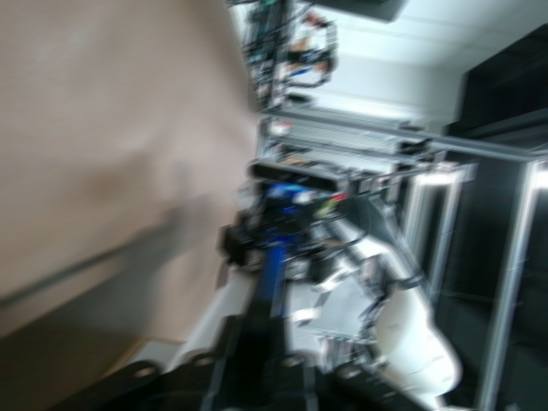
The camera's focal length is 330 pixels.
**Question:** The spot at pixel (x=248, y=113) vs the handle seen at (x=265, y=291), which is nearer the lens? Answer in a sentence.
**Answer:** Pretty sure it's the handle seen at (x=265, y=291).

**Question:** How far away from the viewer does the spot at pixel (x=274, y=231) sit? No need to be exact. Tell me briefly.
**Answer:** 316 mm, roughly.

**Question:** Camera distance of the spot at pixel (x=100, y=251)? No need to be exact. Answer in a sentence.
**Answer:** I'd say 298 mm.

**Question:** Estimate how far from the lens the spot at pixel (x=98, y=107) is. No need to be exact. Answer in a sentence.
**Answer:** The spot at pixel (x=98, y=107) sits about 264 mm away.

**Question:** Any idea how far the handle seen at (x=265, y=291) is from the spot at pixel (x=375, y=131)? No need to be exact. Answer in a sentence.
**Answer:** That's roughly 1324 mm.

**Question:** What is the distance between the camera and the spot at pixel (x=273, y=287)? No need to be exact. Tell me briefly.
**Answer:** Estimated at 180 mm.

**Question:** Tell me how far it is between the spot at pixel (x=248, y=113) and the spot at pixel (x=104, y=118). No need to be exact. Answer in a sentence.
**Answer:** I'd say 793 mm.

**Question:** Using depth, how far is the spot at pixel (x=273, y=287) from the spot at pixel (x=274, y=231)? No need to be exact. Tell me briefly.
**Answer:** About 137 mm.

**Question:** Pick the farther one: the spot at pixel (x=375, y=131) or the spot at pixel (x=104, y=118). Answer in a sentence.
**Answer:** That's the spot at pixel (x=375, y=131).

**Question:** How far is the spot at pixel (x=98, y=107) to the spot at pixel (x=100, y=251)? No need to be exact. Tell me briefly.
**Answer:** Somewhere around 126 mm.

